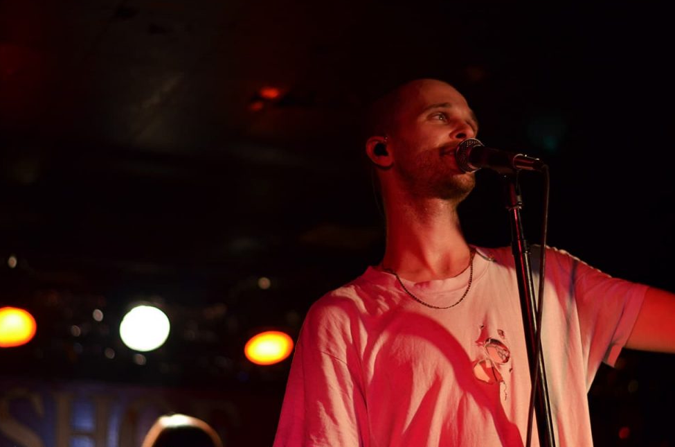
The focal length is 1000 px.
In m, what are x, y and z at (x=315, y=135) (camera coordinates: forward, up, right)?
(6.04, 0.53, -0.13)

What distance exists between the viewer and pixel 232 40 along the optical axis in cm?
494

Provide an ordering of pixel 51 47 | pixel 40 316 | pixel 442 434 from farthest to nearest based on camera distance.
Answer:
1. pixel 40 316
2. pixel 51 47
3. pixel 442 434

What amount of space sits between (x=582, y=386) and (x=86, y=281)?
16.0 ft

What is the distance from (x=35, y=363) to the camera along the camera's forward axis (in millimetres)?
6473

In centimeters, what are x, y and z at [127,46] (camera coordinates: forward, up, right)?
(501, 89, -105)

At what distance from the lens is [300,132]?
6.01 meters

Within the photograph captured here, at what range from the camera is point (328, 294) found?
8.58 feet

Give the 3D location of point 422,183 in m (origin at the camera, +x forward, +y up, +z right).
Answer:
(2.69, 0.11, 0.23)

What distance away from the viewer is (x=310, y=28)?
4.82m

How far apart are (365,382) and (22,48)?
3.37 metres

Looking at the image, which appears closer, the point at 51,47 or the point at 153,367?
the point at 51,47

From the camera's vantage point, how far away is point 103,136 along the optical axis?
6.08m

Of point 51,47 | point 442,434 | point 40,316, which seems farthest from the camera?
point 40,316

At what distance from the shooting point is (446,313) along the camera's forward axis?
249 cm

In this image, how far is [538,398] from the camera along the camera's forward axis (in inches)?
81.3

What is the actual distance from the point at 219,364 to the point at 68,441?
1112 mm

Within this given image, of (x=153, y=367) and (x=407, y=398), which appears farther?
(x=153, y=367)

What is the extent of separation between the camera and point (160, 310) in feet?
22.2

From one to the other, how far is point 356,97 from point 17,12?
184 centimetres

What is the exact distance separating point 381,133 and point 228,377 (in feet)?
14.1

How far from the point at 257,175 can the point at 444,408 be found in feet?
14.4

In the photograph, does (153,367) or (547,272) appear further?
(153,367)
